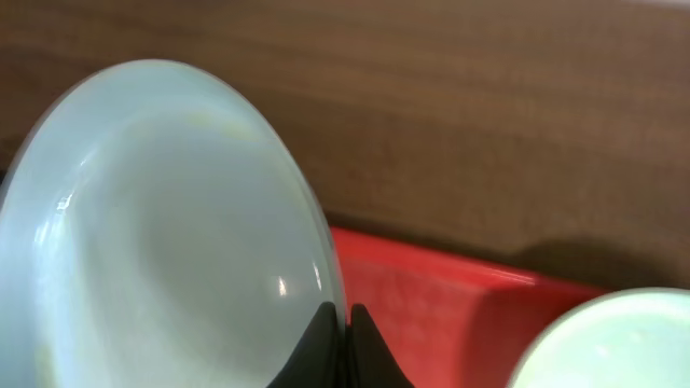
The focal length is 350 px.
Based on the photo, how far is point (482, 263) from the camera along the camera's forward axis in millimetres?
232

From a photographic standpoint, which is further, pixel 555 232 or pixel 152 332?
pixel 555 232

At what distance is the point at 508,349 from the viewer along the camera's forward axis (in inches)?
8.87

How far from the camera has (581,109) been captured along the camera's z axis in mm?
272

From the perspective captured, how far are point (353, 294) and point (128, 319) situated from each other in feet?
0.462

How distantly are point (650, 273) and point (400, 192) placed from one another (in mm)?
178

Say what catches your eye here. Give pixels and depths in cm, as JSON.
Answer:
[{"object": "red tray", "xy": [453, 313], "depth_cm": 23.3}]

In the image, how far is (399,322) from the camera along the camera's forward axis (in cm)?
23.2

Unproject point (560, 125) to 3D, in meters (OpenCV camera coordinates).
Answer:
(0.169, -0.052, 0.269)

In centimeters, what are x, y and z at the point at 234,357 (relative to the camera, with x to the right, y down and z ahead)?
(-3.6, 5.6, 11.8)

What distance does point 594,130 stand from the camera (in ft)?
0.873

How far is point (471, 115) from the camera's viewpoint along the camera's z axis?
274 millimetres

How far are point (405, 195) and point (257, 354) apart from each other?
17.0 cm

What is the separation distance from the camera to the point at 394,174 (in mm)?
264

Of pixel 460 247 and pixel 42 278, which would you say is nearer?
pixel 42 278

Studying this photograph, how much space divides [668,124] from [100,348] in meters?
0.384

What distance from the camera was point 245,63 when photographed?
0.297 meters

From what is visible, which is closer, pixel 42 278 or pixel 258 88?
pixel 42 278
